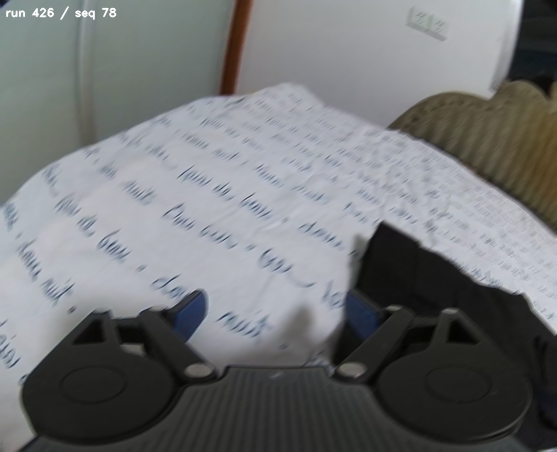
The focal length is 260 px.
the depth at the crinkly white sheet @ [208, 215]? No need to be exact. approximately 25 cm
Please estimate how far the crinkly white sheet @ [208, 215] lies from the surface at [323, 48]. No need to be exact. approximately 102 cm
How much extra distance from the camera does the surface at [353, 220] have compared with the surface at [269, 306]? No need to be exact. approximately 11 cm
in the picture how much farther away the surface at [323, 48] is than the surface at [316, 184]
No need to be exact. approximately 54 cm
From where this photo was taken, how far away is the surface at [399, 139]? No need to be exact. approximately 61 cm
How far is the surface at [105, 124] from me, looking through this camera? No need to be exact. approximately 54 cm
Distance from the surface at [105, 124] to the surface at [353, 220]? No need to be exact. approximately 65 cm
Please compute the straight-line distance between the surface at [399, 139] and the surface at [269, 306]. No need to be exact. approximately 61 cm
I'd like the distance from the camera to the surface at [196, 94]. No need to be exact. approximately 91 cm
